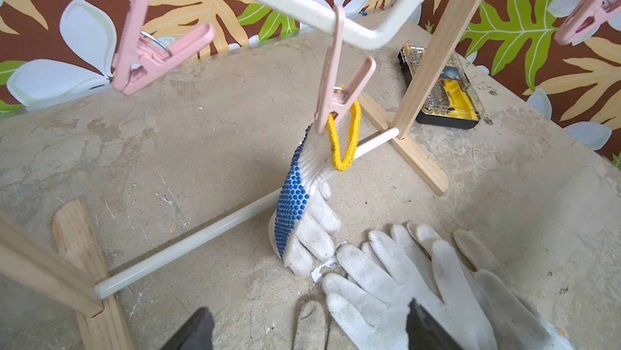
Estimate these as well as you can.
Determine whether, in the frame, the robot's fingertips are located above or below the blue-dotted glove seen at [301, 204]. below
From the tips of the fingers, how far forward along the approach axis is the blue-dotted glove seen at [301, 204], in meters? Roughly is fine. 0.11m
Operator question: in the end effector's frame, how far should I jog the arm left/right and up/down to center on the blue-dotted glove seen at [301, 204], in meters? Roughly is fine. 0.01m to the left and 0.03m down
